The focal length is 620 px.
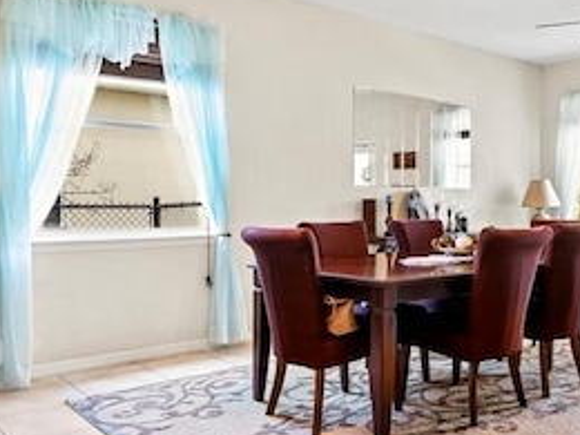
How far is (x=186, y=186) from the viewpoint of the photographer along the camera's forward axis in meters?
4.77

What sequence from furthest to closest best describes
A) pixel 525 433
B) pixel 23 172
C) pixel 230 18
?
pixel 230 18, pixel 23 172, pixel 525 433

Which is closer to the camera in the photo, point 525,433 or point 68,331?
point 525,433

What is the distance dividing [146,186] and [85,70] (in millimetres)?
875

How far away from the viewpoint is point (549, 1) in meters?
4.69

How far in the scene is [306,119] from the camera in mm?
5103

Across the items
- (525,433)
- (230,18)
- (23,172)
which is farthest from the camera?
(230,18)

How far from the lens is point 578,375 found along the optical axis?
3482 millimetres

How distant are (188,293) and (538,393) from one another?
100 inches

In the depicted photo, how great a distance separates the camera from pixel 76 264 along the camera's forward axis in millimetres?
4284

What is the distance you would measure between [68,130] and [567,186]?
16.5 feet

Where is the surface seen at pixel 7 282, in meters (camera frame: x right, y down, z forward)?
(-1.55, 0.37, 3.92)

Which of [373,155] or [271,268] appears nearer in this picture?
[271,268]

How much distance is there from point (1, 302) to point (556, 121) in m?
5.69

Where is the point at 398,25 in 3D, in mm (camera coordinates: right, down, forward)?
(1029, -1791, 5653)

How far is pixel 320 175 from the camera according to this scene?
517 centimetres

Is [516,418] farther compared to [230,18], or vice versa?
[230,18]

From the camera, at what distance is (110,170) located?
4543 mm

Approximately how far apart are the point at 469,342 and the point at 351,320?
58 centimetres

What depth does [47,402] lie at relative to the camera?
12.0ft

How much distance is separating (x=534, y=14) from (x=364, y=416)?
3.81 metres

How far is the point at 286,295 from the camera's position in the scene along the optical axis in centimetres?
285

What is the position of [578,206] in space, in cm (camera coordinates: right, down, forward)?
(327, -13, 650)
